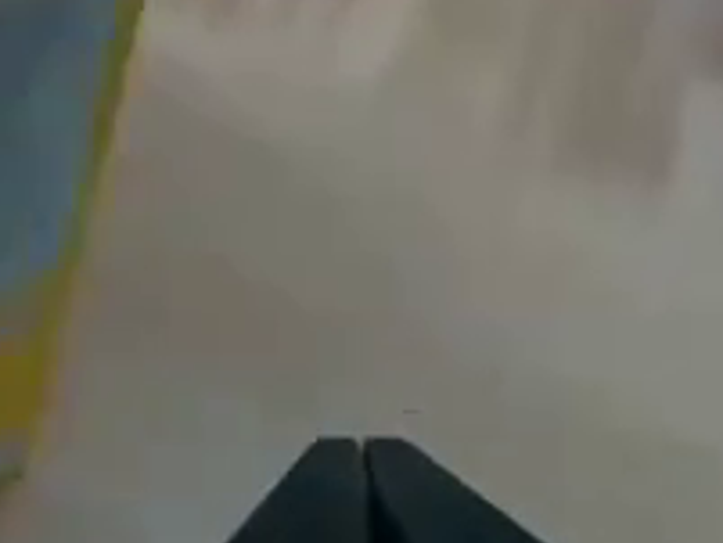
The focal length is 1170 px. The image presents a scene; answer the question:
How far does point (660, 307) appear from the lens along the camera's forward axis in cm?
25.3

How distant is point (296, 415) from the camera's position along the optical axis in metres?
0.210

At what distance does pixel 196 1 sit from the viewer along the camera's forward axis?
318mm

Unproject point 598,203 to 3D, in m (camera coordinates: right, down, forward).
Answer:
(0.052, -0.015, 0.263)

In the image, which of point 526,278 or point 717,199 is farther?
point 717,199

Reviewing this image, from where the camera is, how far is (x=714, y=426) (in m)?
0.241

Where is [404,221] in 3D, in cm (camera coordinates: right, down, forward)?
(0.8, -1.0, 24.2)

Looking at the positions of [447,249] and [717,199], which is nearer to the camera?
[447,249]

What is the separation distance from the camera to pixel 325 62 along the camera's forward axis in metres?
0.322

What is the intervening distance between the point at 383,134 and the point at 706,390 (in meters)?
0.086

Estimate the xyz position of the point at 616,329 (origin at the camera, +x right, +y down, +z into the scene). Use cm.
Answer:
(5.2, 1.2, 24.6)

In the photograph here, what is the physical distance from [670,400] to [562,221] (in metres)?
0.045

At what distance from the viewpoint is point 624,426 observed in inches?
9.18

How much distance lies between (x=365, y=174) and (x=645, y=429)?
0.250 ft

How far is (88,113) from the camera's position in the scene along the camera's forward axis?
11.3cm

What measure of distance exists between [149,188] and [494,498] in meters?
0.088

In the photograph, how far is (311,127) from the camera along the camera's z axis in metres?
0.247

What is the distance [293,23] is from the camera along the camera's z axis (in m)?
0.326

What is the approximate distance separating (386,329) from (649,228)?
73 mm
